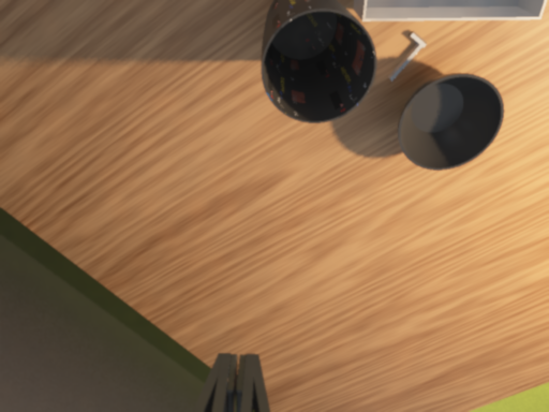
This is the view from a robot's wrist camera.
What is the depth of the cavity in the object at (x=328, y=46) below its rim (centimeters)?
11.8 cm
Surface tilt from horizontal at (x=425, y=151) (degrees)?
60 deg
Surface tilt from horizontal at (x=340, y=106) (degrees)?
88 deg
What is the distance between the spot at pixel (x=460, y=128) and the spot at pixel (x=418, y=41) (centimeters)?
10.4 cm
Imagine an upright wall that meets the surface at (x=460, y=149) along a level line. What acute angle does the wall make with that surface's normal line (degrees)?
64 deg
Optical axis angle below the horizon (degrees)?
54 deg
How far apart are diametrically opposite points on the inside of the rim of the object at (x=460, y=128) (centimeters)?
9.4 cm
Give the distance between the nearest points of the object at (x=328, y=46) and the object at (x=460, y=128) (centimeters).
7.7 cm
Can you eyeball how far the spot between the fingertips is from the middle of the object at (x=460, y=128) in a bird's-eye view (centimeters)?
20.1 cm
